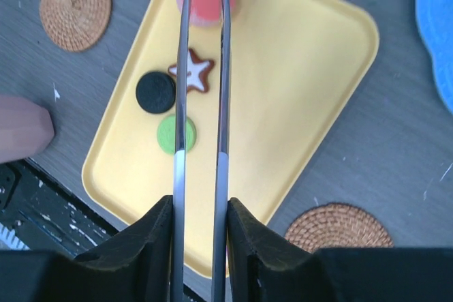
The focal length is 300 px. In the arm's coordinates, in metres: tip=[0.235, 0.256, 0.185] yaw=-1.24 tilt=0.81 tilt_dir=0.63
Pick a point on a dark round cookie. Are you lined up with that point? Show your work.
Dark round cookie: pixel (154, 86)
Spot straight below the gripper: (249, 167)
Offset right in the picture ≈ -0.100 m
Offset up in the picture ≈ 0.086 m
Picture right, in the arm's axes = (cos(yaw), sin(yaw)) = (cos(-1.24), sin(-1.24)) = (0.325, -0.946)
Picture up, in the arm's axes = (-sin(yaw), cos(yaw)) = (0.946, 0.325)
Move = offset right × picture right + offset up × picture up = -0.100 × (0.325, -0.946) + 0.086 × (0.946, 0.325) = (0.049, 0.123) m
Target = tip + move = (0.235, 0.256) + (0.049, 0.123) = (0.284, 0.379) m
Distance to move = √(0.049² + 0.123²) = 0.132 m
Lined up (within 0.02 m)? 0.132 ≥ 0.02, so no
